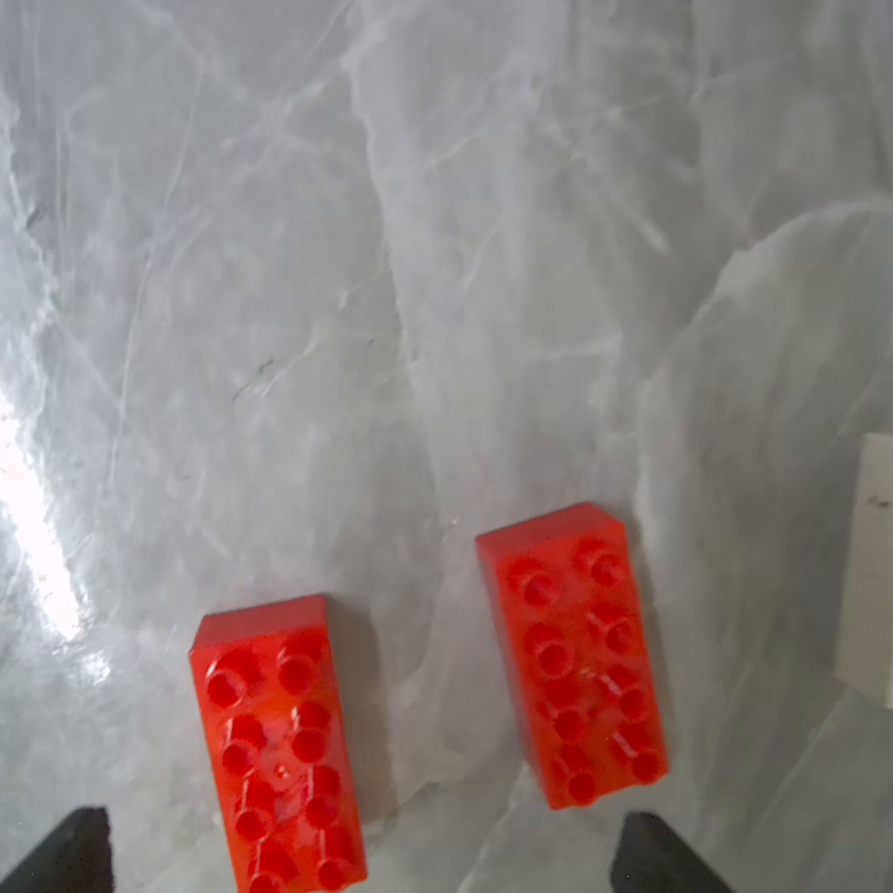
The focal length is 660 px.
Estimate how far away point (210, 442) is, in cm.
16.0
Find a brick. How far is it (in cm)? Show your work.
Position in the image: (556, 562)
Edges: (508, 672), (645, 640)
Size in the image = sqrt((645 - 508)^2 + (672 - 640)^2) = 141 px
True size ≈ 3.2 cm
Depth = focal length * true size / size in the image = 660 * 3.2 / 141 = 15.0 cm
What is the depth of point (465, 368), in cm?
16.2
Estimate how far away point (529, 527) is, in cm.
16.5
